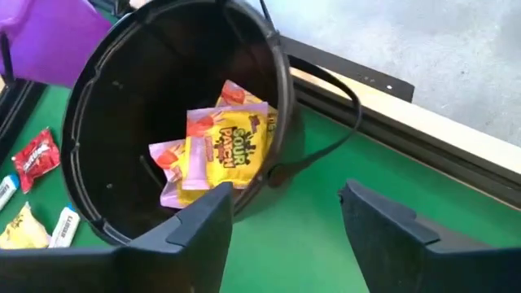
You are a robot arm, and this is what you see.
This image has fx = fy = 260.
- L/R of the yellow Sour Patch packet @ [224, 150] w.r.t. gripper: left
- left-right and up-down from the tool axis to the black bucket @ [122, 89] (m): left: 0.136; up: 0.022
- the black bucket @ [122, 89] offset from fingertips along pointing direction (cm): 13.6
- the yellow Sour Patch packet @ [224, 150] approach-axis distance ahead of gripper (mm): 133
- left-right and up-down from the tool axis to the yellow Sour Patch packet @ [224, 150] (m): left: 0.049; down: 0.034
